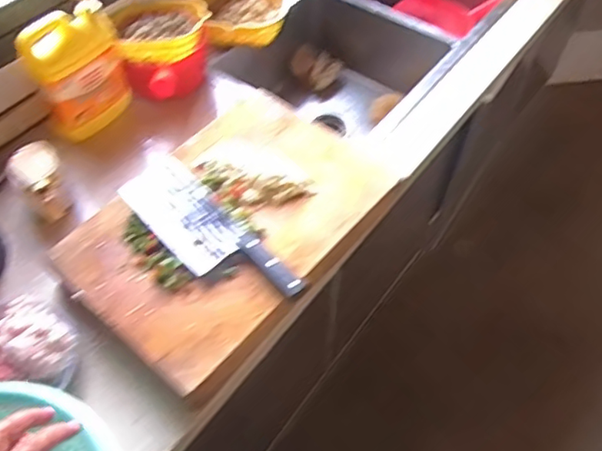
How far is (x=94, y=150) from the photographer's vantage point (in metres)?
1.004

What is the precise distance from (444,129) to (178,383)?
2.068 ft

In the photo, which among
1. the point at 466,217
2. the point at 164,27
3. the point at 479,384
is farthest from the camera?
the point at 466,217

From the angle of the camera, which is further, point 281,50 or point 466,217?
point 466,217

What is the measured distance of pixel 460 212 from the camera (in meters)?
1.685

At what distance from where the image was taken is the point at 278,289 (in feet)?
2.467

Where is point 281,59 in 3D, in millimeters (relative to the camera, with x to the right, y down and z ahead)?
(-46, -377, 1262)

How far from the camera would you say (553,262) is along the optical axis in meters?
1.663

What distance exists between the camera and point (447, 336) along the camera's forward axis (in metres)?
1.552

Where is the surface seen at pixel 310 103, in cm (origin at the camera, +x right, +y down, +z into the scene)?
(2.1, -29.6, 135.4)

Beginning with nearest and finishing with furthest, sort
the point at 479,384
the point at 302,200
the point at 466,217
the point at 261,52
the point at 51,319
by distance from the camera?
the point at 51,319 → the point at 302,200 → the point at 261,52 → the point at 479,384 → the point at 466,217

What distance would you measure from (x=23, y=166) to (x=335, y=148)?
0.480 meters

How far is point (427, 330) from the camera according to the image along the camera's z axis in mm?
1555

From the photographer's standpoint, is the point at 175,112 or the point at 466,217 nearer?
the point at 175,112

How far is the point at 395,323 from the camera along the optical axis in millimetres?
1552

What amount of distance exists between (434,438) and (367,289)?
404mm

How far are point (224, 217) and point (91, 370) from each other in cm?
26.2

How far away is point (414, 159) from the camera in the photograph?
37.74 inches

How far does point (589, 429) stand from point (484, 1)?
107.8 cm

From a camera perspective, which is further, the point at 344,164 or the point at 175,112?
the point at 175,112

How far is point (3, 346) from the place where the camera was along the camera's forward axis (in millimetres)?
718

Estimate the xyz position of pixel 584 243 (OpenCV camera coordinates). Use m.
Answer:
(0.837, 0.049, 1.710)

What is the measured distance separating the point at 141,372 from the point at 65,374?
0.103 meters
